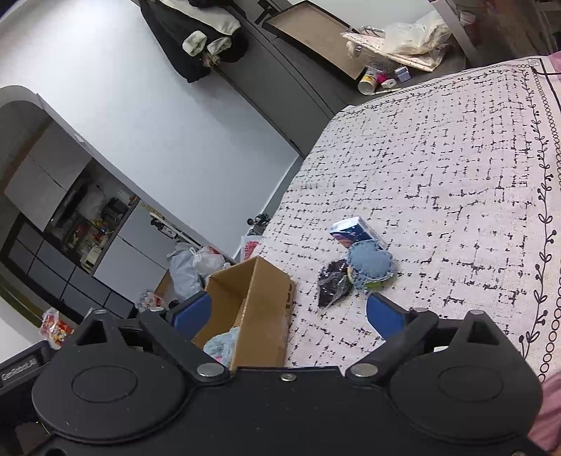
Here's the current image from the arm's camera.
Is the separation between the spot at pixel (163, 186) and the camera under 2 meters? yes
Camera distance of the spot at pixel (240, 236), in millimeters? 1603 millimeters
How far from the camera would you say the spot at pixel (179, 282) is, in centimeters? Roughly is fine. 158 centimeters
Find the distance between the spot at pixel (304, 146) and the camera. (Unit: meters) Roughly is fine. 1.78 meters
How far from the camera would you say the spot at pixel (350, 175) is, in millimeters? 521 millimeters
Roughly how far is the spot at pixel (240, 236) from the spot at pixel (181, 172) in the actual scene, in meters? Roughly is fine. 0.53 meters
